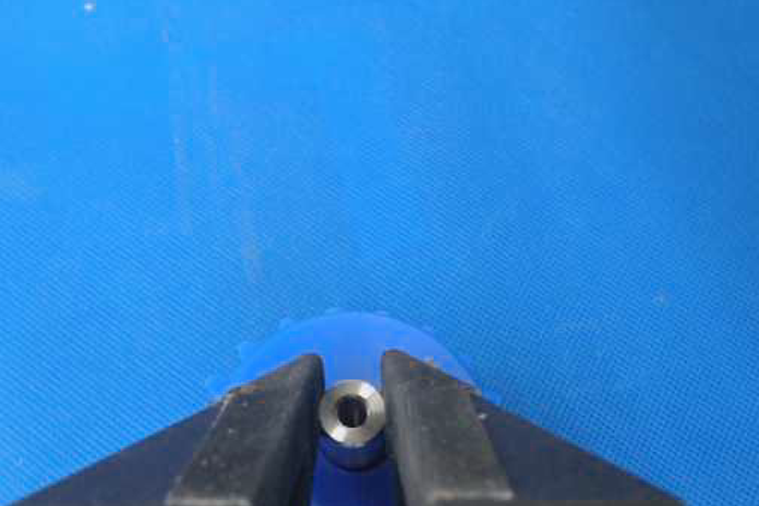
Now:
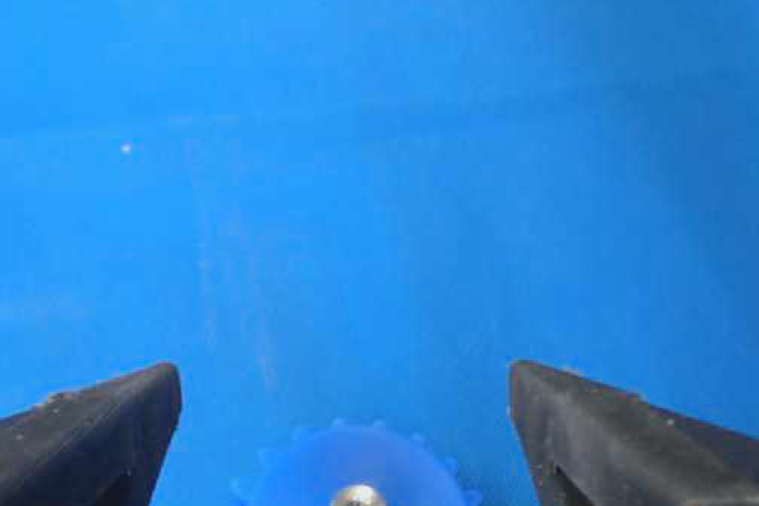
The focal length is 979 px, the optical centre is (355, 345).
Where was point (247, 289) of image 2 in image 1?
[224, 167]
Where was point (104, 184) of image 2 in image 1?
[57, 47]
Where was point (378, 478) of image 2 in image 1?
[378, 374]
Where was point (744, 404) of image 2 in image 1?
out of view
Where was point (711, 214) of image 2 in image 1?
[756, 86]
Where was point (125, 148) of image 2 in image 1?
[87, 7]
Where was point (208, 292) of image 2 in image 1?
[178, 171]
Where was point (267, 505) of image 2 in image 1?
hidden
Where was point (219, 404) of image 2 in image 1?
[191, 297]
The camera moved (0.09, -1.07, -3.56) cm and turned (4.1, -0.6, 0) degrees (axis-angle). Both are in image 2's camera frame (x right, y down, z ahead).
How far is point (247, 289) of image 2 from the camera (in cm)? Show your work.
In image 1: (224, 167)
Lens distortion: small
Without the rotation = (224, 167) rotated by (-4.1, 0.6, 0) degrees = (236, 239)
Parallax in y = 239 - 289 = -50 px
Pixels from centre = 239 - 345 = -106 px
Depth = (focal length * move down - pixels from centre * move ahead) / parallax = (979 * (-1.07) - (-106) * (-3.56)) / (-50) = (-1047.53 - 377.36) / (-50) = -1424.89 / (-50) = 28.5 cm
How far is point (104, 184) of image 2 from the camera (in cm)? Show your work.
In image 1: (57, 47)
Lens distortion: small
Without the rotation = (57, 47) rotated by (-4.1, 0.6, 0) degrees = (74, 123)
Parallax in y = 123 - 184 = -61 px
Pixels from centre = 123 - 345 = -222 px
Depth = (focal length * move down - pixels from centre * move ahead) / parallax = (979 * (-1.07) - (-222) * (-3.56)) / (-61) = (-1047.53 - 790.32) / (-61) = -1837.85 / (-61) = 30.1 cm
